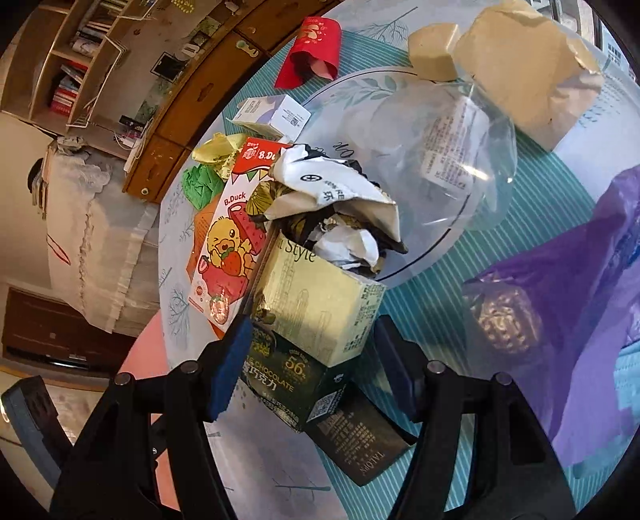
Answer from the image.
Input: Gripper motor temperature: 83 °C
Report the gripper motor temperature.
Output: The gripper motor temperature is 83 °C.
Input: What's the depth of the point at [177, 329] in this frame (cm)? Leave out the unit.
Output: 29.4
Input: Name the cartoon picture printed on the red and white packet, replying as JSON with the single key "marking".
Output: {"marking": "cartoon bear"}
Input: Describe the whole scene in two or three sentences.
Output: A table with a patterned white and teal covering holds a pile of packaging, including a red and white packet with a cartoon bear, a dark green and pale yellow box, crumpled wrappers and a purple plastic bag. The black jaws of a gripper reach in from the bottom of the view. Wooden furniture with drawers and shelves stands in the background, and the view is tilted.
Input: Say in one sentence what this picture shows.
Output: A two-jawed black gripper is over a round table littered with boxes, wrappers and plastic packaging.
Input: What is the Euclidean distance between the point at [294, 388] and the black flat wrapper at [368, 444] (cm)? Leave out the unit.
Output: 5.8
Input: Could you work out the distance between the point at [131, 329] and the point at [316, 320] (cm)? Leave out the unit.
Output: 234.4
